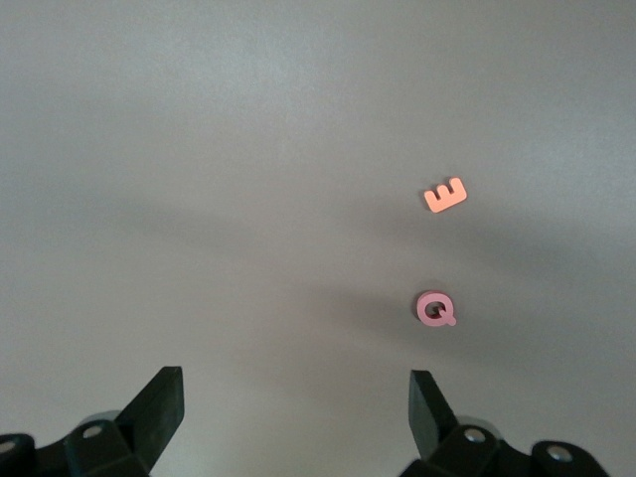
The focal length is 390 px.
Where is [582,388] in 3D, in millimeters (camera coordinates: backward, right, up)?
(-362, 249, -138)

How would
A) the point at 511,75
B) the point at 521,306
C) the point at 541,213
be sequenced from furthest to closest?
the point at 521,306 > the point at 541,213 > the point at 511,75

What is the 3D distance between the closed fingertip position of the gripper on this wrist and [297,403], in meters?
0.261

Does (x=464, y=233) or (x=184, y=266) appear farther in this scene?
(x=184, y=266)

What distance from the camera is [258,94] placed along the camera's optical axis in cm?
32.8

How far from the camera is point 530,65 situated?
0.983ft

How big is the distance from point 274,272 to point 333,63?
0.629ft

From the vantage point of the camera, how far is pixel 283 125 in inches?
13.08

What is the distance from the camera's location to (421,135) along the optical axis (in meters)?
0.322

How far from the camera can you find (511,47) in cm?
29.8

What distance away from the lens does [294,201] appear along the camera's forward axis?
34.8cm

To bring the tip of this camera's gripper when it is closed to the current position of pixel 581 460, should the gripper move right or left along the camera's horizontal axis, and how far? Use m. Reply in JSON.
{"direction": "right", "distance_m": 0.074}

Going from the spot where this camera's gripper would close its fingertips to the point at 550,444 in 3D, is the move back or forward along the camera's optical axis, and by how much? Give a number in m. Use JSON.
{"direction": "back", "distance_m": 0.064}

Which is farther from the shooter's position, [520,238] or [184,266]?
[184,266]

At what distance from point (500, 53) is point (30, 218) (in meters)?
0.457

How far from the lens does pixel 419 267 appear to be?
0.350m

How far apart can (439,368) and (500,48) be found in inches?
11.24

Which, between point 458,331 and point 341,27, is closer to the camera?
point 341,27

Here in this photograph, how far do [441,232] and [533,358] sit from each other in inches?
5.99

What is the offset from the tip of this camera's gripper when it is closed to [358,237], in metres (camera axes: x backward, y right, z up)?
(-0.185, 0.044, 0.067)

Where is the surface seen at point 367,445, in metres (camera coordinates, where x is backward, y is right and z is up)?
(-0.405, 0.049, -0.215)

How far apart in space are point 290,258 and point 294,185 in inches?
2.71

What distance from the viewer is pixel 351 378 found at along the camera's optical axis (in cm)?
38.7

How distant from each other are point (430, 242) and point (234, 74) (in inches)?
8.85

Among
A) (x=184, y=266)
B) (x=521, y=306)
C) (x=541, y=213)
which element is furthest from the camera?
(x=184, y=266)

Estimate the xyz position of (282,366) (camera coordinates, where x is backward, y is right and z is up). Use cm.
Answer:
(-39.3, -3.9, -12.6)

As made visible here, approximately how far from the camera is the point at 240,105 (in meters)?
0.332
